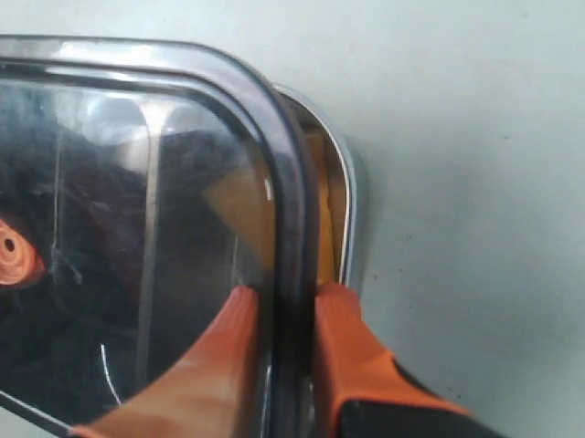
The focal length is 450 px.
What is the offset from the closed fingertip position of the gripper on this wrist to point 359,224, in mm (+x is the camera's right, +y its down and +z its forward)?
(30, -21, 76)

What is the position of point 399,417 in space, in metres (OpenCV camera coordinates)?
(0.015, 0.031, 0.064)

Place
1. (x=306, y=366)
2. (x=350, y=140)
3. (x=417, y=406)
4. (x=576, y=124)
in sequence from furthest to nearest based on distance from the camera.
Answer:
(x=350, y=140)
(x=576, y=124)
(x=306, y=366)
(x=417, y=406)

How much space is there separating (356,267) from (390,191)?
0.122ft

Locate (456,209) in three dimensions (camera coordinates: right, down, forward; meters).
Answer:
(0.066, 0.004, 0.180)

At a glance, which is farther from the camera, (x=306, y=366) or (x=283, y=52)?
(x=283, y=52)

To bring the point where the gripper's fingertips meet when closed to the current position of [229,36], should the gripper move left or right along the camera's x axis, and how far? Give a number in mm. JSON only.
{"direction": "left", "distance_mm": 29}

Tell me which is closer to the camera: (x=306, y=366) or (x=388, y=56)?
(x=306, y=366)

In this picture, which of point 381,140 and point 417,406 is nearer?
point 417,406

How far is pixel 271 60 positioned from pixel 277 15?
2.0cm

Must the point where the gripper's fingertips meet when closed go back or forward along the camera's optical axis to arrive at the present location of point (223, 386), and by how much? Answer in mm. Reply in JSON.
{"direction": "back", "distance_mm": 48}

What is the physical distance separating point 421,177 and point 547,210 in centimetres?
4.6

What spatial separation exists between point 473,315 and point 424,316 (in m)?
0.019

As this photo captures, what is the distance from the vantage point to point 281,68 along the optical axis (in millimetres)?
207

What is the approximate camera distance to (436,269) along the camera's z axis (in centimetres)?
18.5

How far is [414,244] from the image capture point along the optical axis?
0.188m

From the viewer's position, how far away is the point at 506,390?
0.582ft

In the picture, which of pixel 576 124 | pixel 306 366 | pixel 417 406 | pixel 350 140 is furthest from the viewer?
pixel 350 140

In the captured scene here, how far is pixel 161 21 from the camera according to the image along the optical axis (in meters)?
0.235

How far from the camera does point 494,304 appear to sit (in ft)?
0.579

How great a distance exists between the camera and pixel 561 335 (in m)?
0.168

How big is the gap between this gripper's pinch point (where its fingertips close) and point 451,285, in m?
0.090

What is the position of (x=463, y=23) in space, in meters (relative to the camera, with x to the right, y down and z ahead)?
(0.066, -0.068, 0.175)

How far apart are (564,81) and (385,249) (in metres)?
0.091

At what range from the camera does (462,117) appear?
0.176 m

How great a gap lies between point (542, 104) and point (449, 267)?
70 millimetres

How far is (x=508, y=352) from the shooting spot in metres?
0.176
